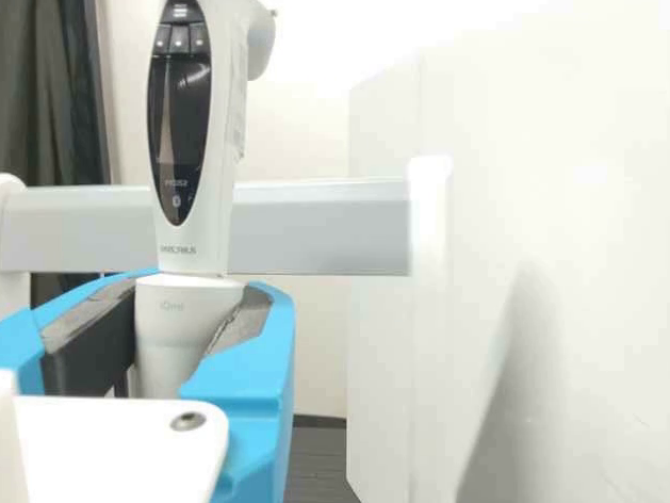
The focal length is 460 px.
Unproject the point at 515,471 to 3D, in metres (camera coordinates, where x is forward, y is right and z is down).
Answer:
(0.283, 0.109, 0.133)

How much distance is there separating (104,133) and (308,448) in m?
0.917

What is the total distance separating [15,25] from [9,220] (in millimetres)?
1026

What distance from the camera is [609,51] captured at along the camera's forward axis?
0.206 meters

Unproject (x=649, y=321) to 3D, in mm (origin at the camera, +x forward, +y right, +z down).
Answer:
(198, 133, 30)

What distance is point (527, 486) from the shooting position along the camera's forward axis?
0.274 metres

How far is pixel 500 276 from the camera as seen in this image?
28.4 cm

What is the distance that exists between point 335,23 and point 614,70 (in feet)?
2.977

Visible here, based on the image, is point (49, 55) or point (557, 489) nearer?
point (557, 489)

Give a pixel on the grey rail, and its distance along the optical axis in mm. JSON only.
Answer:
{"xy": [319, 231], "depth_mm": 241}

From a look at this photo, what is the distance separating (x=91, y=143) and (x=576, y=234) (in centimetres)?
120.2

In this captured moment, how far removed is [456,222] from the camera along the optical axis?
0.324 m

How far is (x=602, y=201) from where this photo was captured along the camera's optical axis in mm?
215

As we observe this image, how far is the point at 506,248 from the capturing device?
277mm

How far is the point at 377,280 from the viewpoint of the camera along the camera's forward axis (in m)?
0.449

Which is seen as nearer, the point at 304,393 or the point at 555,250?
the point at 555,250

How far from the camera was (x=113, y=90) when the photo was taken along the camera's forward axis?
118.2cm

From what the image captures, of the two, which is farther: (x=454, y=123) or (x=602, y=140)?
(x=454, y=123)
